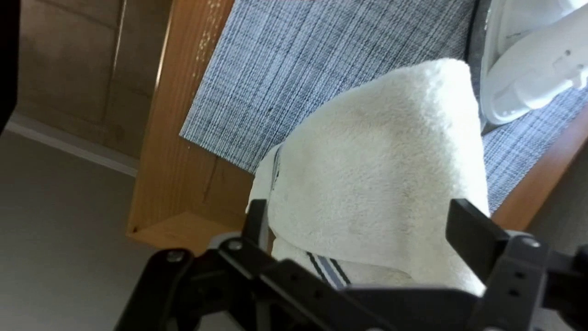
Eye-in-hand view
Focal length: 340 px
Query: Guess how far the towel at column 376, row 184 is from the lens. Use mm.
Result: 209 millimeters
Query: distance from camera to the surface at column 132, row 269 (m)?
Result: 0.689 meters
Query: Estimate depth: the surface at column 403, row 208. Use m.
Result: 0.204 meters
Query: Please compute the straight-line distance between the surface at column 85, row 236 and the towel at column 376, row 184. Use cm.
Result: 73.4 centimeters
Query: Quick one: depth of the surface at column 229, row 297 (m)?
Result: 0.116 meters
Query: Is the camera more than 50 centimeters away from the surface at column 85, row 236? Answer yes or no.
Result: yes
